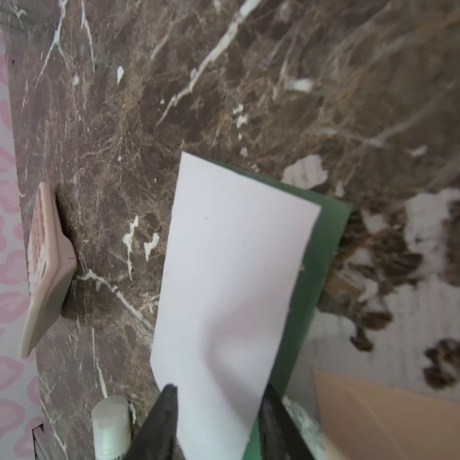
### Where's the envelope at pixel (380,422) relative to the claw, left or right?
Right, as far as I can tell.

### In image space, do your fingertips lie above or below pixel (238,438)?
In the image, the fingertips are above pixel (238,438).

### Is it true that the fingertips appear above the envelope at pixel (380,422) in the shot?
Yes.

